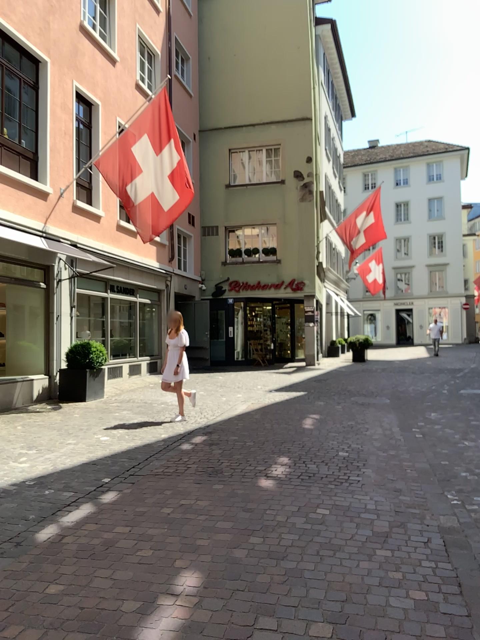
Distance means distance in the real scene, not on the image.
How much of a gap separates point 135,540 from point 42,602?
860 millimetres

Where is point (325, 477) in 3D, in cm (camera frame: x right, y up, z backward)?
(72, -137, -463)

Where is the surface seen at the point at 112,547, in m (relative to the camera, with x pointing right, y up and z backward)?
(-0.81, -1.44, -3.39)

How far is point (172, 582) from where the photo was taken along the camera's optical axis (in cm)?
288

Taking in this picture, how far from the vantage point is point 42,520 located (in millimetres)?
3943

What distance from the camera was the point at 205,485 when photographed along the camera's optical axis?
460 centimetres

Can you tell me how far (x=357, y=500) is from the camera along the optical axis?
4145 mm

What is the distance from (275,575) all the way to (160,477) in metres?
2.12

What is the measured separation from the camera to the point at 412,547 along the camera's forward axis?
339 centimetres

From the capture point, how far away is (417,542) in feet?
11.4

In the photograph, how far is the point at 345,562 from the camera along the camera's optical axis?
316 cm

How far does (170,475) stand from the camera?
4934mm

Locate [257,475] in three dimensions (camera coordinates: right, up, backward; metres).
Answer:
(0.15, -1.39, -4.77)

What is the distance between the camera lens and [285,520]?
12.5ft
